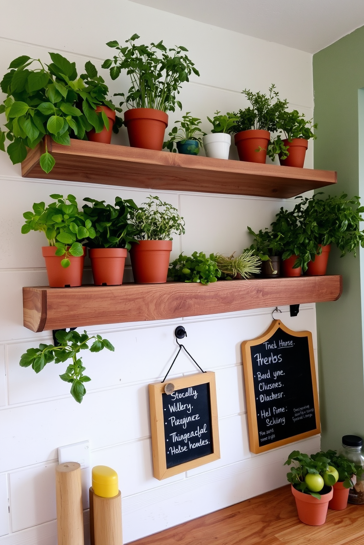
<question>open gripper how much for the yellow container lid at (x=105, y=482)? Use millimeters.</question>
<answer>69 mm</answer>
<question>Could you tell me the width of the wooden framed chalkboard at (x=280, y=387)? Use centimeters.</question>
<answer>23.8 cm</answer>
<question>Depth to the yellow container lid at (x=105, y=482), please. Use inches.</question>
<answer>63.7 in</answer>
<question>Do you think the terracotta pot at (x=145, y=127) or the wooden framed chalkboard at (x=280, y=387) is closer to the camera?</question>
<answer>The terracotta pot</answer>
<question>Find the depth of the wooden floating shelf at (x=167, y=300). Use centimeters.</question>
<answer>164.3 cm</answer>
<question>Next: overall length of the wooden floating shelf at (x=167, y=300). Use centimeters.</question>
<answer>83.6 cm</answer>
